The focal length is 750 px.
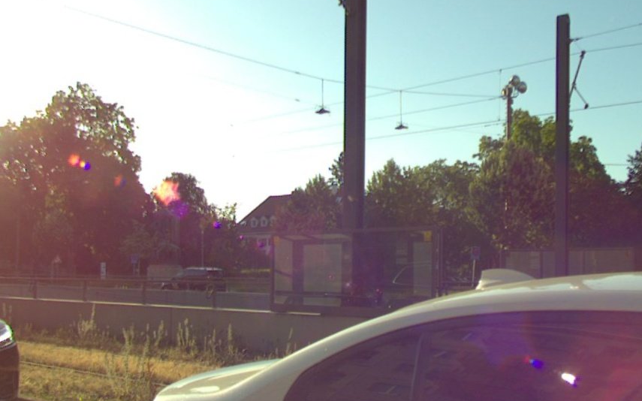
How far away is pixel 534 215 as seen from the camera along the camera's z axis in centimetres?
3576

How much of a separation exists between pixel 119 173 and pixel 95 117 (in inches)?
417

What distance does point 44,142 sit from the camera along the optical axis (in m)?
70.7

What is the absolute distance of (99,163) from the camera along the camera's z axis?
70.1m

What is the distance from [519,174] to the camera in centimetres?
3595

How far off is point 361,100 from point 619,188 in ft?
206

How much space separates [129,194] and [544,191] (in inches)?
1852

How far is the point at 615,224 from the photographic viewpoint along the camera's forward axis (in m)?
66.1

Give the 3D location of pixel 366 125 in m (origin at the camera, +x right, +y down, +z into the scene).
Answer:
(0.68, -1.08, 11.30)

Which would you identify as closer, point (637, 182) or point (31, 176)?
point (637, 182)

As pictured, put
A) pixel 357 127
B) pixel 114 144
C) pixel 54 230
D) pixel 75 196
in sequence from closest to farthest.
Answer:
pixel 357 127 → pixel 54 230 → pixel 75 196 → pixel 114 144

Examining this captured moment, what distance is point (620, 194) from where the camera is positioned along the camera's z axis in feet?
222

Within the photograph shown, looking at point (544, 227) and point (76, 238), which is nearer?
point (544, 227)

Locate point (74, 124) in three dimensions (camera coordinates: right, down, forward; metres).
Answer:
(-23.22, -6.94, 70.68)

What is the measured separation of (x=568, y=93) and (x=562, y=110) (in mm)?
477

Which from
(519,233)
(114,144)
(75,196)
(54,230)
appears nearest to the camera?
(519,233)

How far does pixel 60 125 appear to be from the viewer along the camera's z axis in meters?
72.7

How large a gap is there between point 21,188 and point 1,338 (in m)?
74.4

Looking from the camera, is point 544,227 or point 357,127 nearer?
point 357,127

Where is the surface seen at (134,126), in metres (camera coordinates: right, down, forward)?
(-19.66, -7.48, 78.85)

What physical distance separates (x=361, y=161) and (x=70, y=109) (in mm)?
67223

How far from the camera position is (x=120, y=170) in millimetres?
72458

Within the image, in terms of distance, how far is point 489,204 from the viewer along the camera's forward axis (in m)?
35.9
